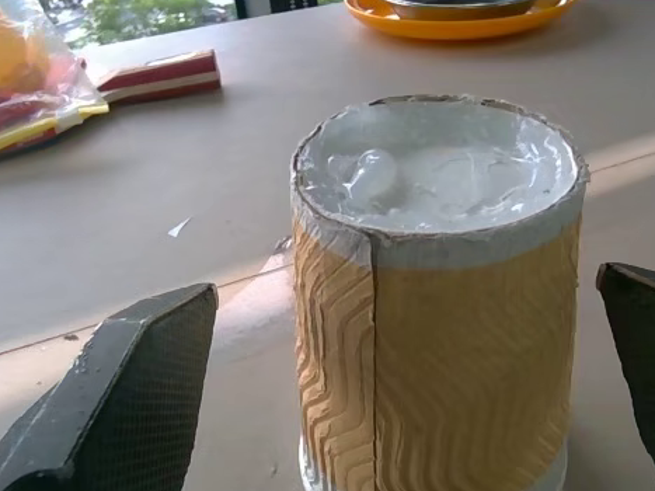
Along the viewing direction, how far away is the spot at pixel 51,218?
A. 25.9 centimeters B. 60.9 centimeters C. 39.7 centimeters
A

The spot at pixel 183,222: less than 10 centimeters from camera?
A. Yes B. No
B

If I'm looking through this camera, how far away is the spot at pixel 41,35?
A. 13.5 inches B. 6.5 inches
A

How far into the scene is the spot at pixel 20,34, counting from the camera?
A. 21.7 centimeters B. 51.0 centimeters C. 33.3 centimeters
C

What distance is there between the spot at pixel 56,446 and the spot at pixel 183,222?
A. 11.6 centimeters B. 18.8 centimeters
B

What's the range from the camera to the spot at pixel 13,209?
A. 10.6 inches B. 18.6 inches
A

